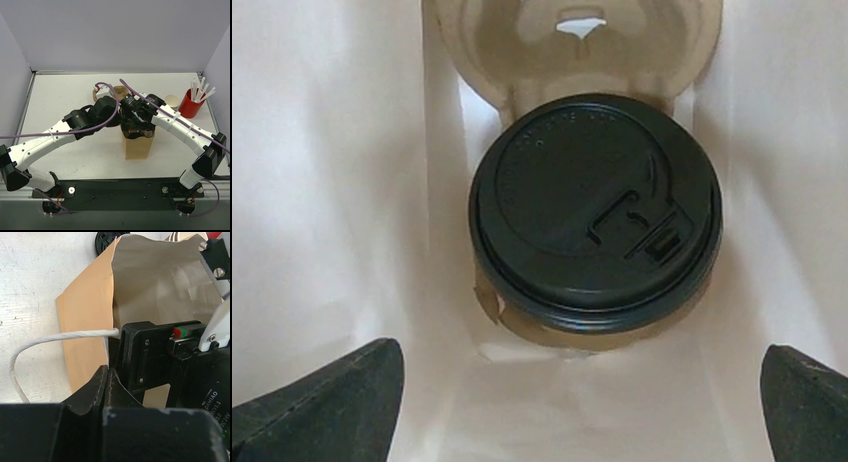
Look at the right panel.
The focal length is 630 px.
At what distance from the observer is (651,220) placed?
201mm

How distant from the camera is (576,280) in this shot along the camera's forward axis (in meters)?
0.193

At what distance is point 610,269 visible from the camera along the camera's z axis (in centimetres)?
19.4

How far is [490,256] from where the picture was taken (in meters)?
0.199

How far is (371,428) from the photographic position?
0.128 metres

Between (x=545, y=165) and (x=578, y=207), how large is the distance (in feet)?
0.063

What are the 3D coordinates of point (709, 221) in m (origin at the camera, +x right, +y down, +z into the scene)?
(0.055, -0.003, 0.203)

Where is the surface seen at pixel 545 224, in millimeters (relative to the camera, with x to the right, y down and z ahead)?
(2, -2, 203)

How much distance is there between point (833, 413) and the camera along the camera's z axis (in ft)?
0.327

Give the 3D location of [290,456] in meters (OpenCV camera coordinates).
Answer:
(-0.037, 0.033, 0.094)

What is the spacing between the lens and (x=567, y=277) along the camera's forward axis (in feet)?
0.634

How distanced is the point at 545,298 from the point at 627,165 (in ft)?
0.173

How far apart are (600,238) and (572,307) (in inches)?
0.93

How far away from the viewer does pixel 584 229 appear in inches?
7.93

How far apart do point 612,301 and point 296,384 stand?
0.336ft

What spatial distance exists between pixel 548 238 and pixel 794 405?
100 mm

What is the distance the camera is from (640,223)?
20.1 centimetres
